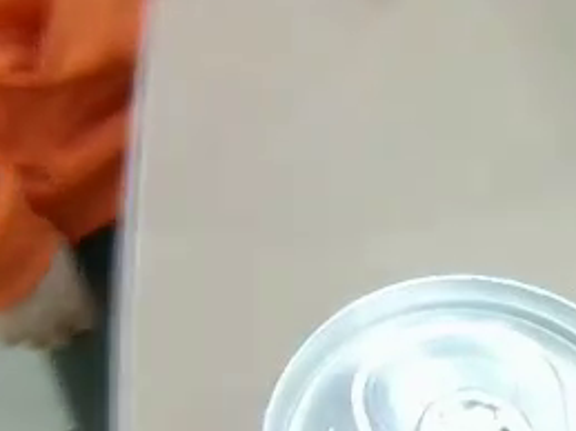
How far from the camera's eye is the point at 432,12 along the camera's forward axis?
48.9cm

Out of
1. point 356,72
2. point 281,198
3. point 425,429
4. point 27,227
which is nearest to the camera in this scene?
point 425,429

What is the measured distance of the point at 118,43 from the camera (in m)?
0.55

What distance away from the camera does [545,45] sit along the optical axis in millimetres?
465

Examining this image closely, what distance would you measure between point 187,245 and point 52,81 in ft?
0.71

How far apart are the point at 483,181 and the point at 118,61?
28.4cm

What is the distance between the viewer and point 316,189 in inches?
15.35

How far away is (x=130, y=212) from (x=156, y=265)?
3.8 cm

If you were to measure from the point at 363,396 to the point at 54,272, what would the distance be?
1.628ft

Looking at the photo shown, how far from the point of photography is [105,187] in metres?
0.59

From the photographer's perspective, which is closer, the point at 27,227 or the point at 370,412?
the point at 370,412

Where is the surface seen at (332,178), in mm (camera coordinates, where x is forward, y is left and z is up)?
(396, -22, 18)

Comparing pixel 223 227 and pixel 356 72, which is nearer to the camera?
pixel 223 227

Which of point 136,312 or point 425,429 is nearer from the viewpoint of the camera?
point 425,429

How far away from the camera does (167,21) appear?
1.607 feet

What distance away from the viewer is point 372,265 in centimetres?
35.8

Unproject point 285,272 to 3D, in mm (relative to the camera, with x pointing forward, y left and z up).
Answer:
(358, 1, -25)

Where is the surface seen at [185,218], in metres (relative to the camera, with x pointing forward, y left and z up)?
(0.381, 0.049, -0.001)

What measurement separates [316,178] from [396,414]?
297 mm

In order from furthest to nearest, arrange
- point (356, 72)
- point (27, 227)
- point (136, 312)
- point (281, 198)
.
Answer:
1. point (27, 227)
2. point (356, 72)
3. point (281, 198)
4. point (136, 312)

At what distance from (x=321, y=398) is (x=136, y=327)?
9.69 inches

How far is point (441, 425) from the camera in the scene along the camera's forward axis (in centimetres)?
10.0

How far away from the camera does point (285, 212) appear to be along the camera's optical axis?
38.2cm
